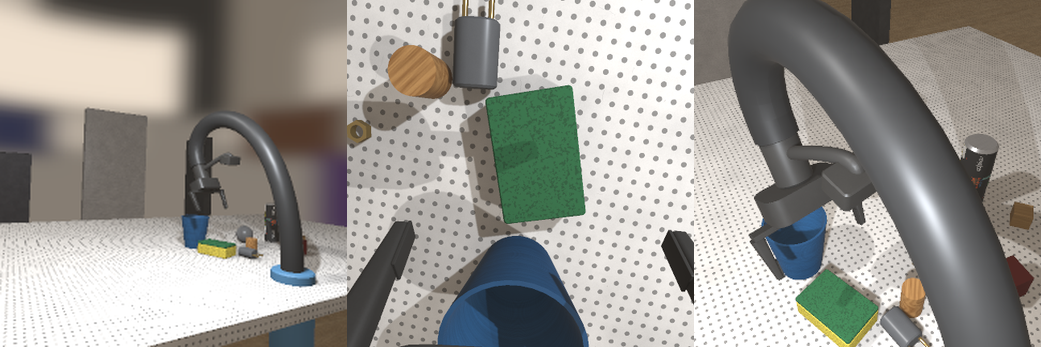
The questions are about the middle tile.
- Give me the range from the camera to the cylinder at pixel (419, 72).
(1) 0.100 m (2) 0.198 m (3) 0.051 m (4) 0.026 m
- (2) 0.198 m
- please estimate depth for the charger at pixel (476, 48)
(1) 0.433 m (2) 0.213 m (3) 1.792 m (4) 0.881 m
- (2) 0.213 m
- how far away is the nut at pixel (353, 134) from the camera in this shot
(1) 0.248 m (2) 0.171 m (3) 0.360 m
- (1) 0.248 m
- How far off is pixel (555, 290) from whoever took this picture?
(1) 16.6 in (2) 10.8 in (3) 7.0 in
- (3) 7.0 in
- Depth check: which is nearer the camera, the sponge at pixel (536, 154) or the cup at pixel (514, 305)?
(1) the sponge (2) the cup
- (1) the sponge
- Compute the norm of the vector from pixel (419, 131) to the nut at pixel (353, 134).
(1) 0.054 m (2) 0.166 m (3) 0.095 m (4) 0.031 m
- (1) 0.054 m
